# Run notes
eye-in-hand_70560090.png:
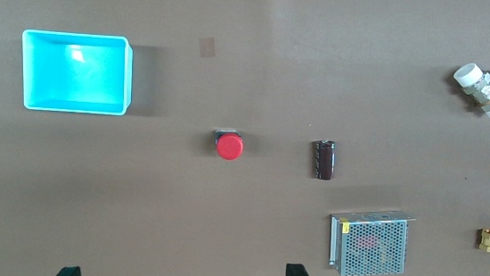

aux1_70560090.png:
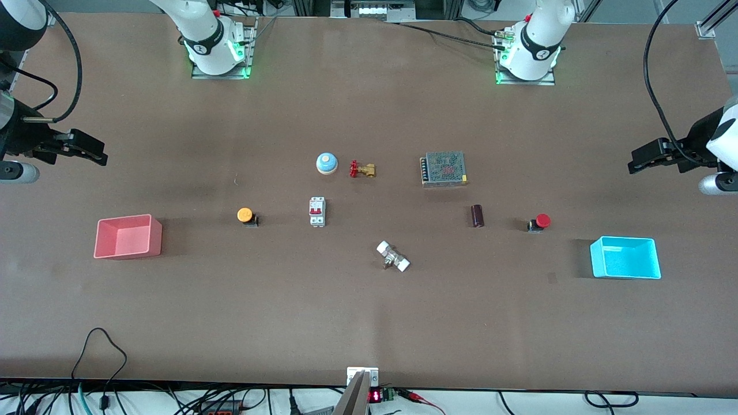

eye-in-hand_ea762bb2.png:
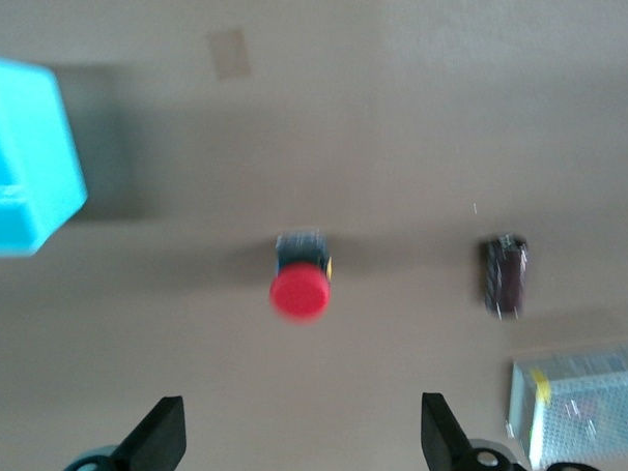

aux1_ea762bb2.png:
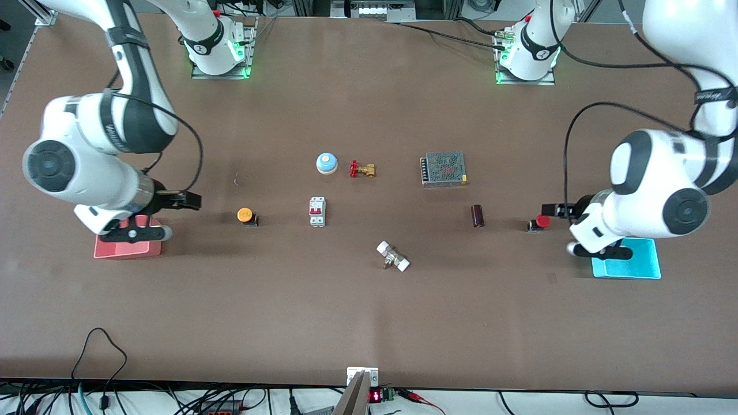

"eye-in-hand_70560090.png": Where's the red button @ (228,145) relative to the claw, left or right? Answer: right
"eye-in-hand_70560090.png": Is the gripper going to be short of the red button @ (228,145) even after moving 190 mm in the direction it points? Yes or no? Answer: yes
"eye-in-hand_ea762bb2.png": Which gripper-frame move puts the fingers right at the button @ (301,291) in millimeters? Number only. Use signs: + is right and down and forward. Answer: (-8, -30, 90)
